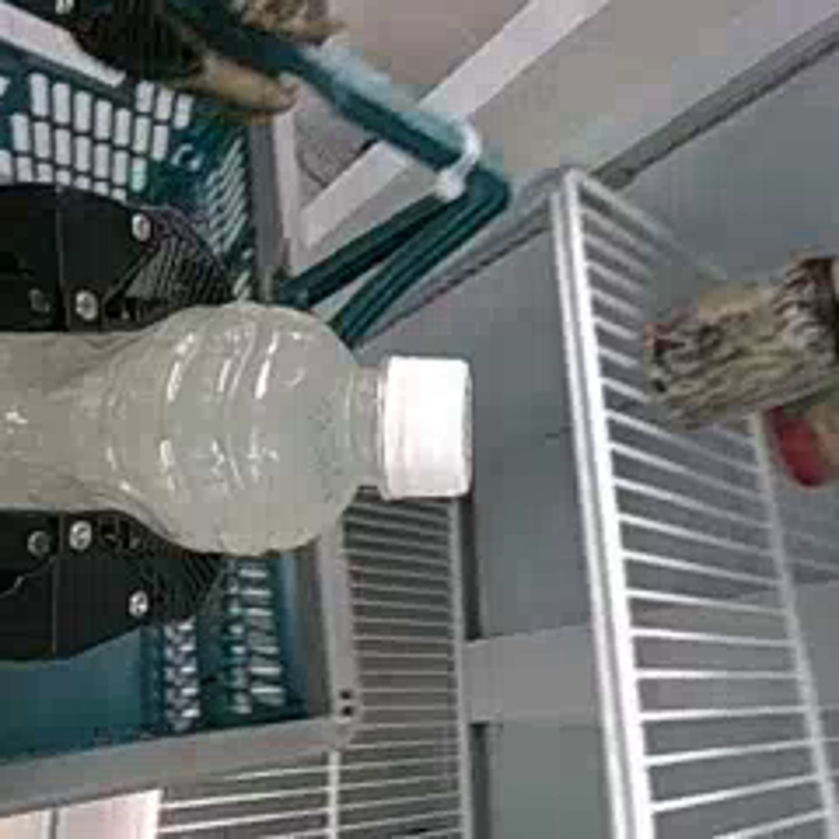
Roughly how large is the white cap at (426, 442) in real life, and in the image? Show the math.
Real size ≈ 2.7 cm
Edge pixels: (426, 361), (426, 494)
Size in the image = 494 - 361 = 133 px
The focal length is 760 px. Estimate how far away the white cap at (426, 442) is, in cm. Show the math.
Distance from the camera = focal length * real size / size in the image = 760 * 2.7 / 133 = 15.4 cm
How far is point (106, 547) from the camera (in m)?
0.151
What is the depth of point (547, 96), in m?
0.378
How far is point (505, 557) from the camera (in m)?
0.867
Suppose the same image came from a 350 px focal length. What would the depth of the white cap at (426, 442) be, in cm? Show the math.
Distance from the camera = focal length * real size / size in the image = 350 * 2.7 / 133 = 7.1 cm
